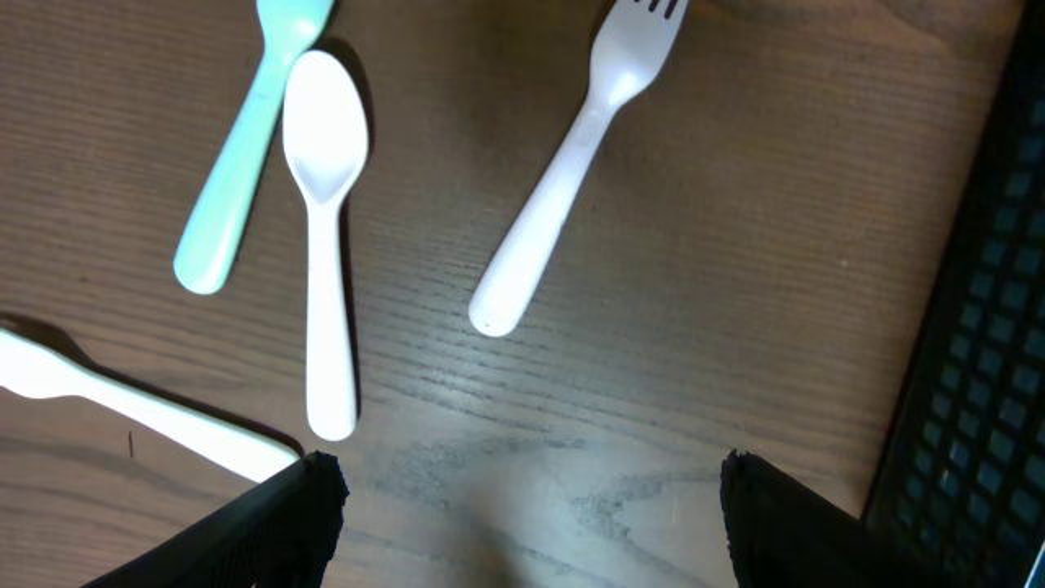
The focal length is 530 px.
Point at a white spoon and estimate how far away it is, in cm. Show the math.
Position in the image: (324, 244)
Endpoints: (326, 53), (326, 440)
Apparent size = 440 − 53 = 387 px
Actual size ≈ 16.1 cm
Distance = focal length × actual size / apparent size = 530 × 16.1 / 387 = 22.0 cm
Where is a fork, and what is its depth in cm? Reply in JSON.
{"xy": [564, 180], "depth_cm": 20.8}
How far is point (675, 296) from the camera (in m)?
0.222
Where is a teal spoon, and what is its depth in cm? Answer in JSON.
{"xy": [244, 164], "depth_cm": 20.7}
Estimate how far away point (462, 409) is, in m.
0.238
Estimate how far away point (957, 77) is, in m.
0.198
